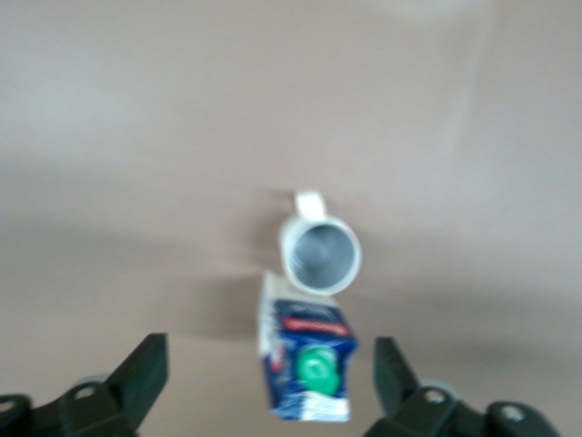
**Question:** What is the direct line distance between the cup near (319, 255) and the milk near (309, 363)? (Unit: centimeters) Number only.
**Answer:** 19.8

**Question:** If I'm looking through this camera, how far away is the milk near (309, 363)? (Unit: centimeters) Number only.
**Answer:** 29.3

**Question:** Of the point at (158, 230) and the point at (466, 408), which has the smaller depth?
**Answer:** point at (466, 408)

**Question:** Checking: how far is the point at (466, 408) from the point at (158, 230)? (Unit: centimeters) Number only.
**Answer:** 41.7

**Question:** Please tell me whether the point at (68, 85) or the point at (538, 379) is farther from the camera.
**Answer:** point at (538, 379)

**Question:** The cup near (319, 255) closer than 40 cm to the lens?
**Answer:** no

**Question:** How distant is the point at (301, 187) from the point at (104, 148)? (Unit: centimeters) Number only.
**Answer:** 25.2

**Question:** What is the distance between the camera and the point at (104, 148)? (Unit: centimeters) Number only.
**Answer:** 43.4

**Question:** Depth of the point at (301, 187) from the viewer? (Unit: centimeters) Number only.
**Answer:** 46.8

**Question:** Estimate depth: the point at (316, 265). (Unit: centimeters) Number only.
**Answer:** 47.4

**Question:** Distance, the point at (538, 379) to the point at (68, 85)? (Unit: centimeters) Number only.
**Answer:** 78.5

